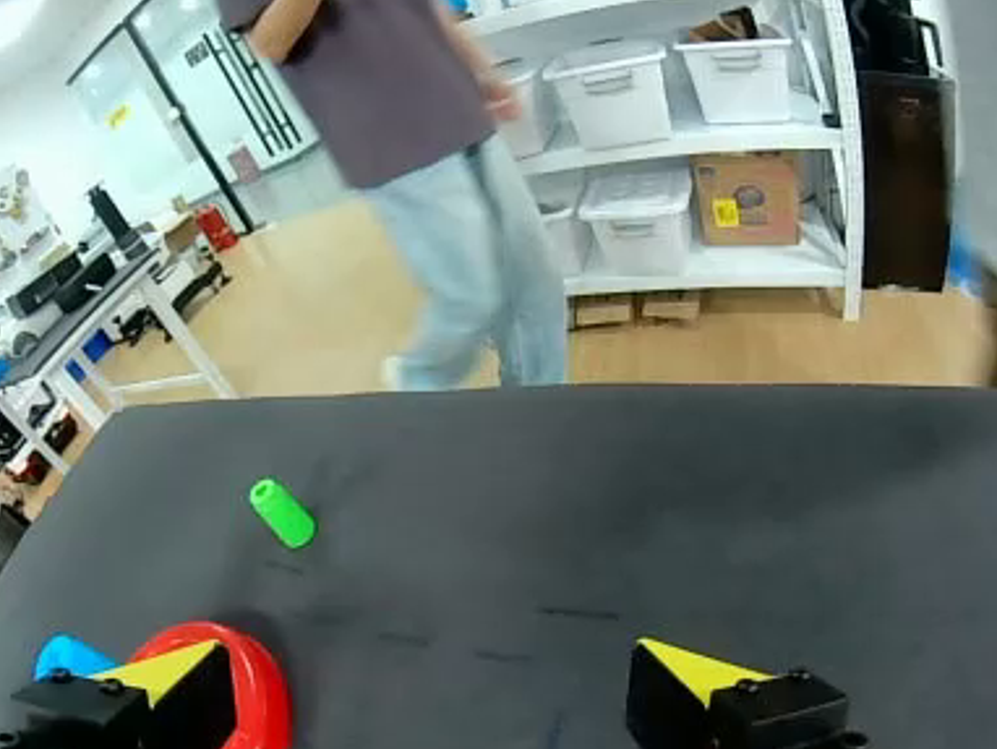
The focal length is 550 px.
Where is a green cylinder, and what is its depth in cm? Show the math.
Pixel: (275, 502)
Endpoints: (257, 483), (307, 543)
Size in the image = √((307 − 257)² + (543 − 483)²) = 78 px
True size ≈ 5.9 cm
Distance from the camera = focal length × true size / size in the image = 550 × 5.9 / 78 = 41.6 cm
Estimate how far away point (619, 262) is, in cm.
139.8
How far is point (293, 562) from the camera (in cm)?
40.0
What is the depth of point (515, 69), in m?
1.24
